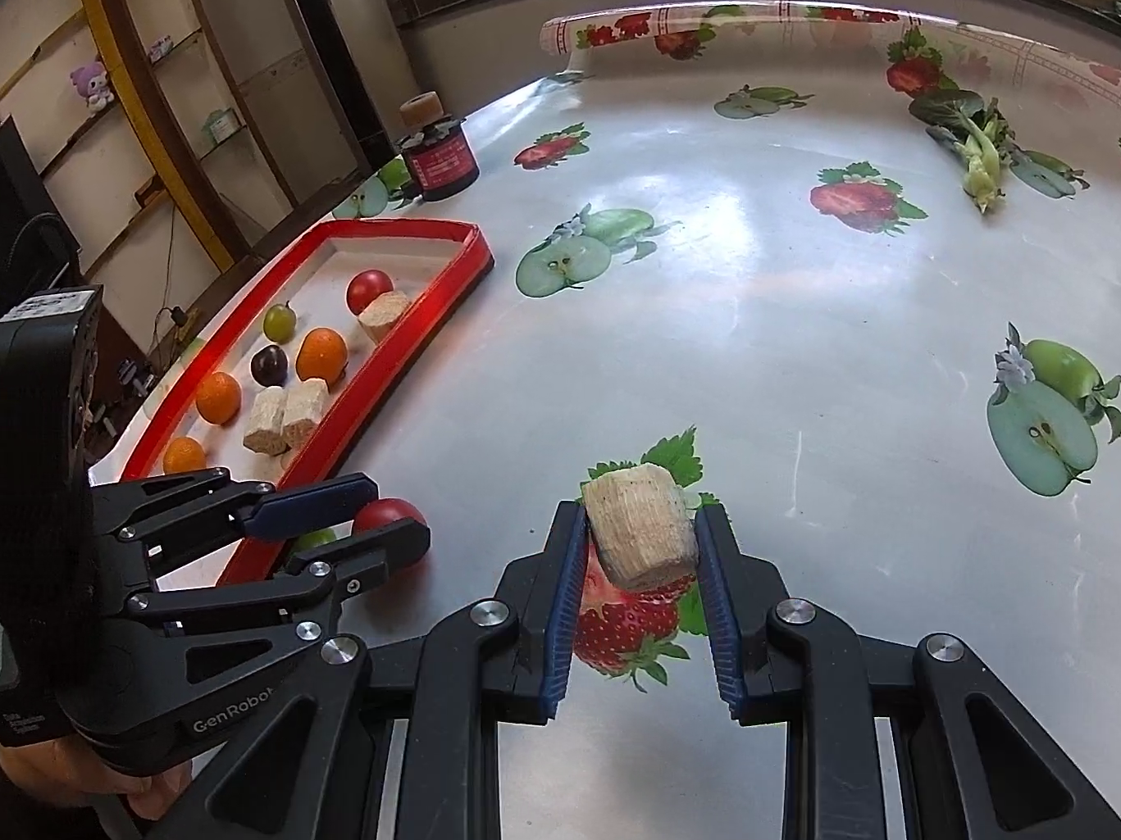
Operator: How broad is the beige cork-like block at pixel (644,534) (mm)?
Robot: 22 mm.
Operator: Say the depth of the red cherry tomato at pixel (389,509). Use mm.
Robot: 168 mm.
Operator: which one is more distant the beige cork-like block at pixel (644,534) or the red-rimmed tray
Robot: The red-rimmed tray.
